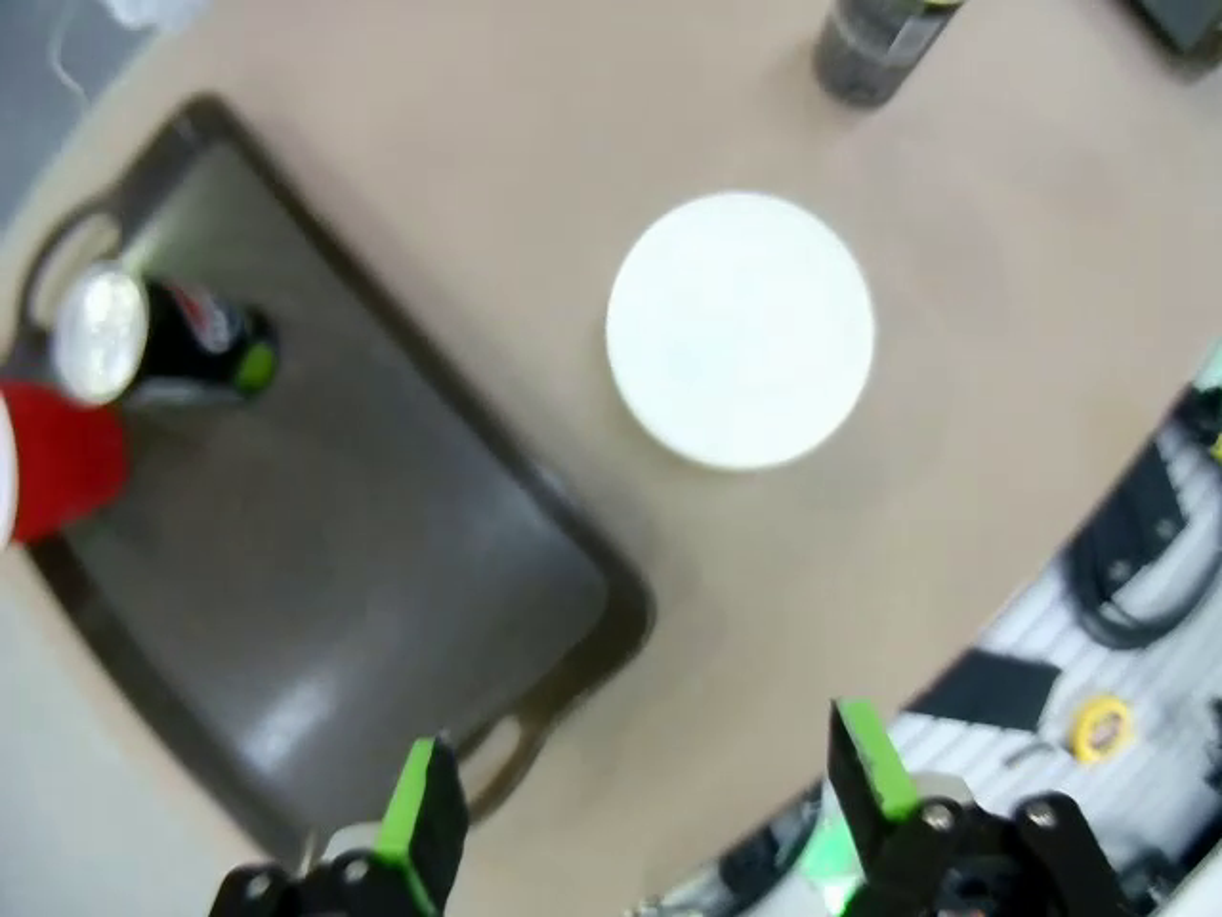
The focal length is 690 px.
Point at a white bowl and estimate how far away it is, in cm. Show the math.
Pixel: (743, 331)
Opposite edges: (740, 193), (740, 470)
Apparent size = 470 - 193 = 277 px
True size ~ 11.8 cm
Depth = focal length * true size / apparent size = 690 * 11.8 / 277 = 29.4 cm
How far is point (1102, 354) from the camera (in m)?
0.322
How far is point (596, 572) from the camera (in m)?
0.337
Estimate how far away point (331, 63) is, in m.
0.321
